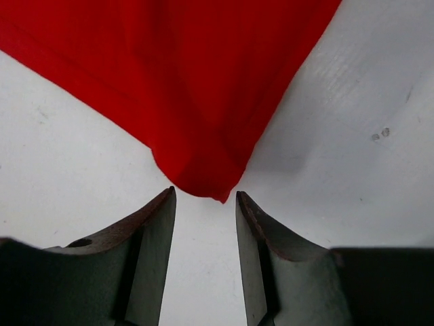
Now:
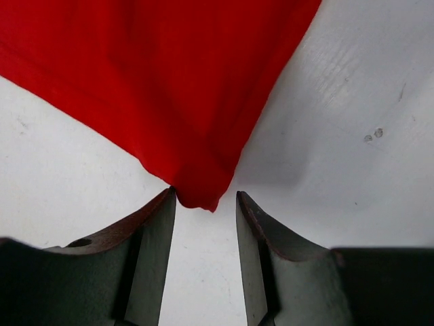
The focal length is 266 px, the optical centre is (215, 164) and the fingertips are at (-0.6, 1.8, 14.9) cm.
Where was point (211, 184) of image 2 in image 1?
[223, 176]
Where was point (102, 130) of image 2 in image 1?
[120, 122]
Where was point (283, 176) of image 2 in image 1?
[292, 171]
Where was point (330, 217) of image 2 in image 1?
[334, 212]
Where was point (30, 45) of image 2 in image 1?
[57, 38]
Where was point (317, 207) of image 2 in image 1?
[322, 202]
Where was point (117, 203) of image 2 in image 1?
[129, 193]
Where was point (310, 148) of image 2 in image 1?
[320, 144]
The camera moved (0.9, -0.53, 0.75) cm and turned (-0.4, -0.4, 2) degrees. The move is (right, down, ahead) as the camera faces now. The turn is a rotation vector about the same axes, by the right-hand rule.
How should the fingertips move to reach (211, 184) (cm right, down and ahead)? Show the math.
Match in image 1: (223, 176)
Lens distortion: small
With the camera's turn undone = (223, 176) rotated by (0.4, 0.4, -2) degrees = (225, 174)
Disparity in x = 225 - 211 = 14 px
Pixels from centre = 225 - 215 = 10 px
Depth = (focal length × move right - pixels from centre × move ahead) / disparity = (266 × 0.9 - 10 × 0.75) / 14 = (239.4 - 7.5) / 14 = 231.9 / 14 = 16.6 cm
Right of the camera = (x - centre x) × depth / focal length = (211 - 215) × 16.6 / 266 = -0.2 cm
Down from the camera = (y - centre y) × depth / focal length = (184 - 164) × 16.6 / 266 = 1.2 cm
Offset = (right, down, depth) - fingertips = (-0.2, 1.2, 16.6) - (-0.6, 1.8, 14.9) = (0.4, -0.6, 1.7) cm
Would the fingertips close on that exact spot? maybe
